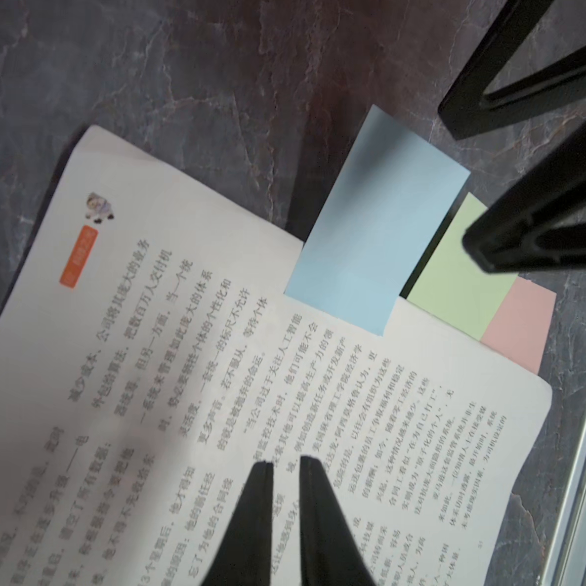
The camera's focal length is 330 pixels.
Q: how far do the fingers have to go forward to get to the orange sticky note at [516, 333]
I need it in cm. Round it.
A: 9 cm
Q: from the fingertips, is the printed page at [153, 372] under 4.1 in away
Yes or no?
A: Yes
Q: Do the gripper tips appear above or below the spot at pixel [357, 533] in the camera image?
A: Above
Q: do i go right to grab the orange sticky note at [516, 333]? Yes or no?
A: Yes
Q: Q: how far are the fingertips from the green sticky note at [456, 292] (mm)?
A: 124 mm
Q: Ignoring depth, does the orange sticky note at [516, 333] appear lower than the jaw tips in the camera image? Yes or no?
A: No
